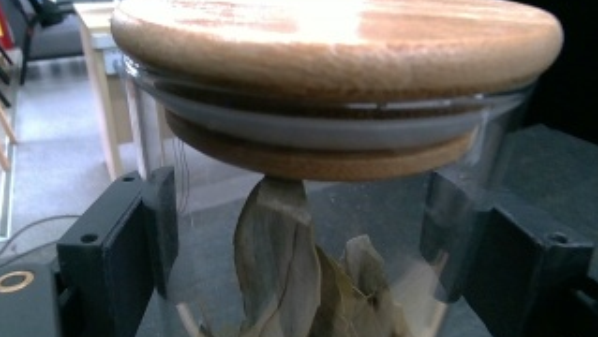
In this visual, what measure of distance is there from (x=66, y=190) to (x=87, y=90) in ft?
4.551

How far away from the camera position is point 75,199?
1.653 metres

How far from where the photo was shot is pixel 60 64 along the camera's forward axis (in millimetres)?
3405

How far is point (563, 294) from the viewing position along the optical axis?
0.246 feet

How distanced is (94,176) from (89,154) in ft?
0.839

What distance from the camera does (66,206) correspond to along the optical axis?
63.23 inches

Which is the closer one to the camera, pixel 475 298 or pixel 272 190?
pixel 272 190

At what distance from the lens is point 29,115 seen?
240.7 centimetres

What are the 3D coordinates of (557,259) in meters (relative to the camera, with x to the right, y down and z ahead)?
(0.043, 0.015, 0.073)

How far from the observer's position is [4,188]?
66.77 inches

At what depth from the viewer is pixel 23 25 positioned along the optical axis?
111.03 inches

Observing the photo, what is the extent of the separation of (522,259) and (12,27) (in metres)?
3.689

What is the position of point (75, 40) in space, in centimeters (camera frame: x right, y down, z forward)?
(-167.3, -96.5, 290.1)

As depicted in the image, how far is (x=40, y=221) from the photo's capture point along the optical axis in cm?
150.7

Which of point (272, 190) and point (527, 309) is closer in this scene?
point (272, 190)

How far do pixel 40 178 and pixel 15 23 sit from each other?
1.789 meters

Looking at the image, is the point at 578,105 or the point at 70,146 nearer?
the point at 578,105
